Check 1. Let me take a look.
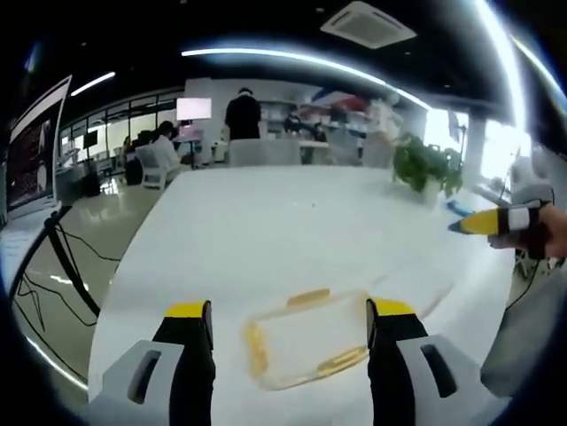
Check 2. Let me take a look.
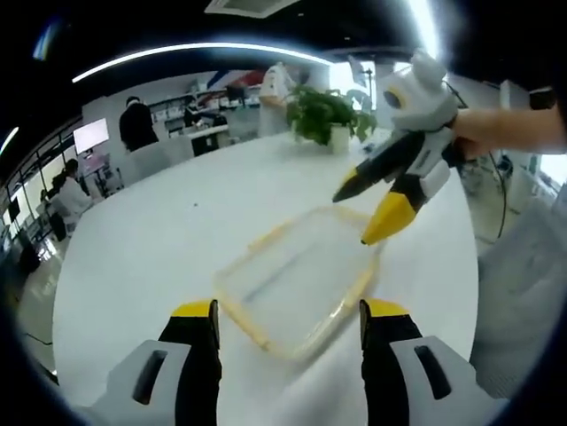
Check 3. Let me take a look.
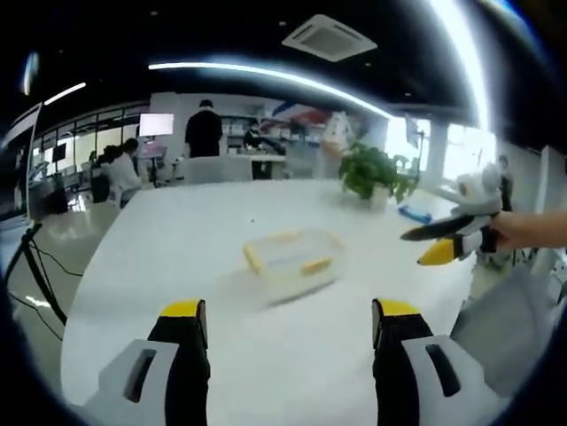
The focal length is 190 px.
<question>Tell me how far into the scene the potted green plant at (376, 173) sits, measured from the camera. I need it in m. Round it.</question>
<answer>0.7 metres</answer>
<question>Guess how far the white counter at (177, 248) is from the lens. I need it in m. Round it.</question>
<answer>0.4 metres</answer>
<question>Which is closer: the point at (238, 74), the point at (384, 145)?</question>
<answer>The point at (238, 74)</answer>
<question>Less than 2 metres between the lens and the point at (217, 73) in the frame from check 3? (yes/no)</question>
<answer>No</answer>
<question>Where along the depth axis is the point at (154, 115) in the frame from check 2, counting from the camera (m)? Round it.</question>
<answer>3.1 metres</answer>
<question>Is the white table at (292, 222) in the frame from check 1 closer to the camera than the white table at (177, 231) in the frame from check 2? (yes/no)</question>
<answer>No</answer>
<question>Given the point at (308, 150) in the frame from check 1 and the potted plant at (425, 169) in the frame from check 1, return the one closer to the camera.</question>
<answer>The potted plant at (425, 169) in the frame from check 1</answer>
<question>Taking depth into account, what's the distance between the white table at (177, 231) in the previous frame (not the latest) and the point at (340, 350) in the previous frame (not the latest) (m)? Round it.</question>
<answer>0.3 metres</answer>
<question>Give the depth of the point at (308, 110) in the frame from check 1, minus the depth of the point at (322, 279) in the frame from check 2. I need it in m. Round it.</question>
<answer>4.4 metres</answer>
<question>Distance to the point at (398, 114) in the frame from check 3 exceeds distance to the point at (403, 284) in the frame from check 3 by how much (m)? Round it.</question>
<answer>4.0 metres</answer>
